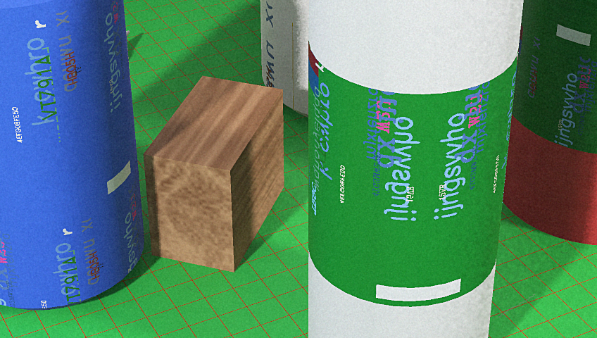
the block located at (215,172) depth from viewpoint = 45.1 cm
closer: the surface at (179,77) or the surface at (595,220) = the surface at (595,220)
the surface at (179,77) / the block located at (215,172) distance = 14.4 cm
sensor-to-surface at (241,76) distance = 58.7 cm
